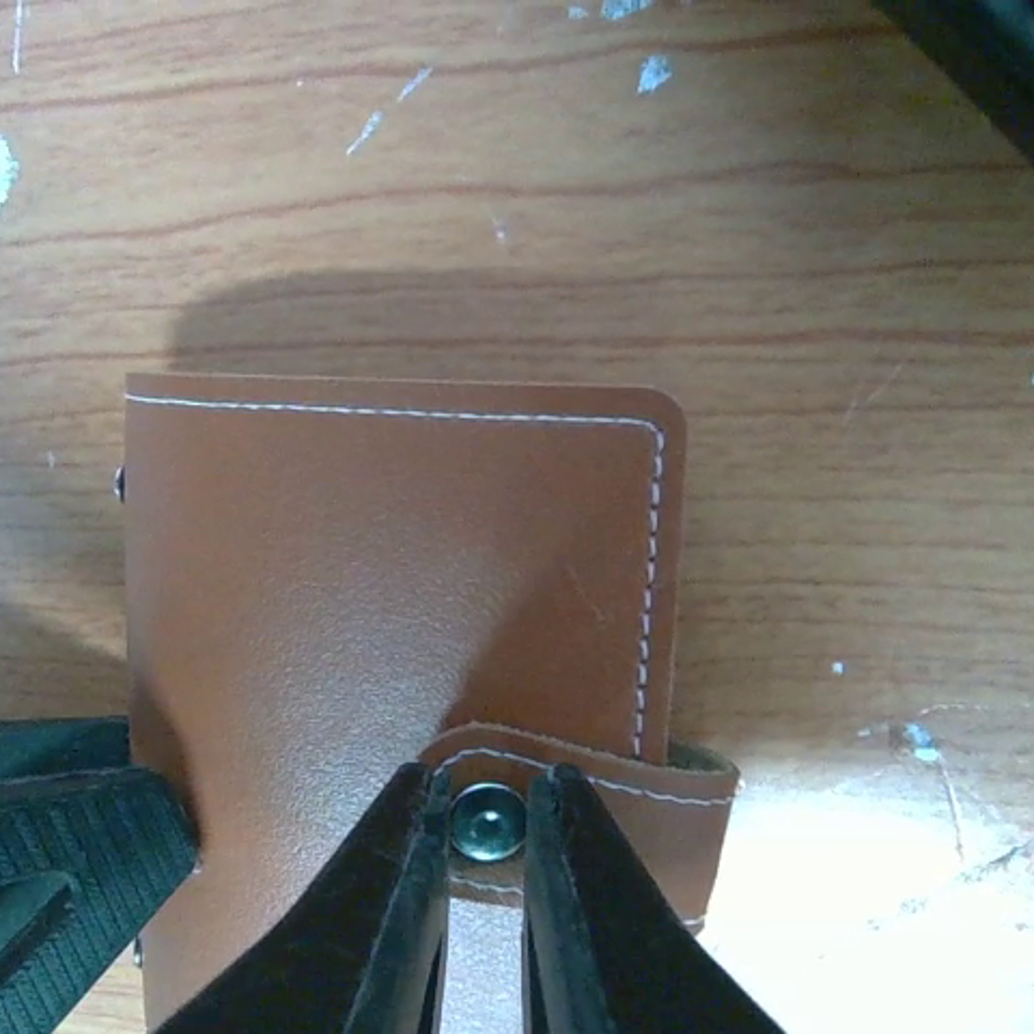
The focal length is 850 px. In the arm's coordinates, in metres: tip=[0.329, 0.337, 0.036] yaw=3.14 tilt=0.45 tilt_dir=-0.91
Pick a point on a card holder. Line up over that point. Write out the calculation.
Card holder: at (378, 582)
Where the gripper would land: (506, 786)
Gap right in the picture ~ -0.018 m
Gap up in the picture ~ 0.023 m
Picture right, in the arm's axes = (cos(yaw), sin(yaw)) = (cos(3.14), sin(3.14)) = (-1.000, 0.002)
Picture up, in the arm's axes = (-sin(yaw), cos(yaw)) = (-0.002, -1.000)
Move = gap right * picture right + gap up * picture up = -0.018 * (-1.000, 0.002) + 0.023 * (-0.002, -1.000) = (0.018, -0.023) m
Goal = tip + move = (0.329, 0.337) + (0.018, -0.023) = (0.347, 0.314) m
Length of the move = sqrt(0.018**2 + (-0.023)**2) = 0.029 m
Lined up before moving (within 0.02 m)? 0.029 >= 0.02, so no
